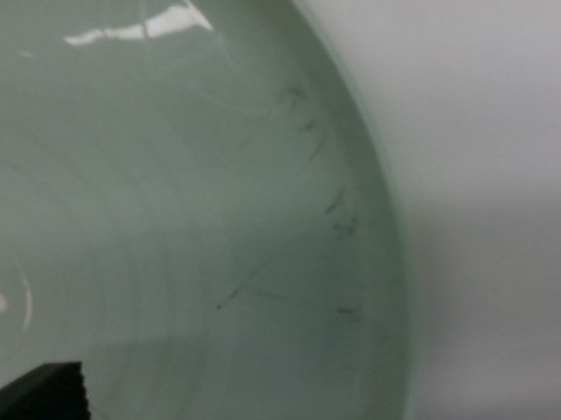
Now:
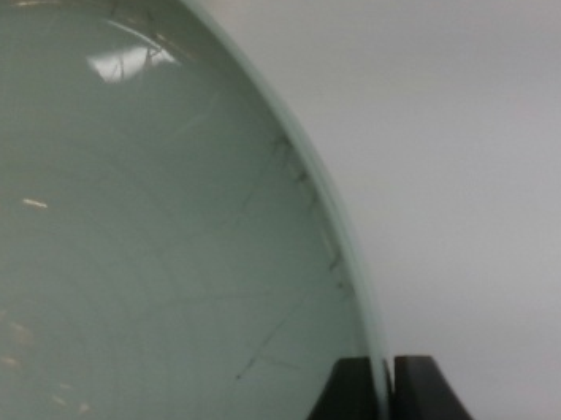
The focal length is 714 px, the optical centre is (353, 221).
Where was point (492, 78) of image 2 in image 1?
out of view
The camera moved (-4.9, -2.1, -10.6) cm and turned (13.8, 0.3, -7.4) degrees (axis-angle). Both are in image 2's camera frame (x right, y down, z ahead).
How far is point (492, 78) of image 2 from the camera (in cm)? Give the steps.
Same point in image 1: out of view, so can't triangulate
Depth ≈ 25.1 cm
